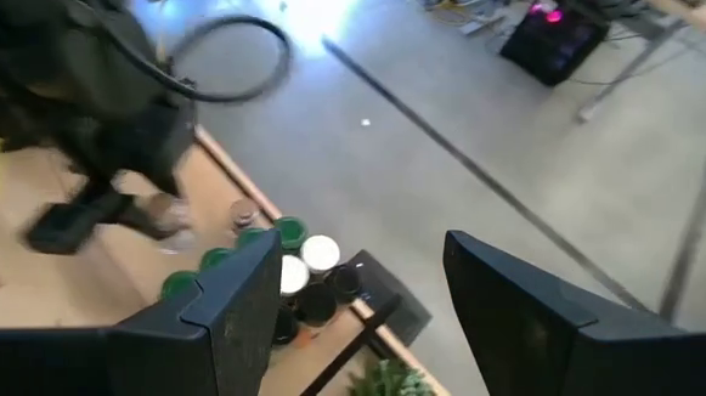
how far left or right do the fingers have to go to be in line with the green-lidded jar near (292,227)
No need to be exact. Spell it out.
fifty-six millimetres left
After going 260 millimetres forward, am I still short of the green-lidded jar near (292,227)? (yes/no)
yes
